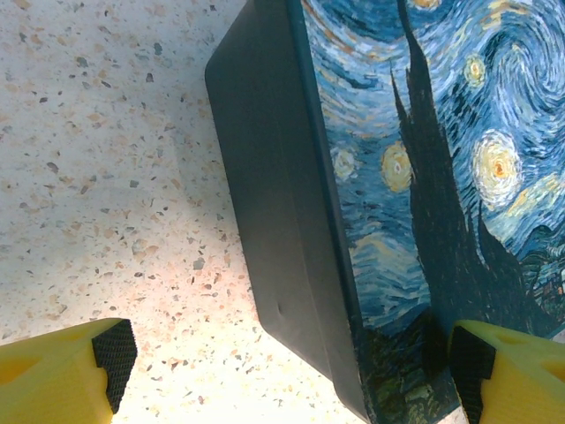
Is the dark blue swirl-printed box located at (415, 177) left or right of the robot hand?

right

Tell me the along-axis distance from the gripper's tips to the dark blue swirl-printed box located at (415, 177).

about 0.5in

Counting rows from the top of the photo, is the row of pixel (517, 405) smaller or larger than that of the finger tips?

larger

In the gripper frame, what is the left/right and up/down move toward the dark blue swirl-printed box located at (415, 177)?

right by 1.2in; up by 1.7in

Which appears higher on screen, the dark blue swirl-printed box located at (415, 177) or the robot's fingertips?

the dark blue swirl-printed box located at (415, 177)

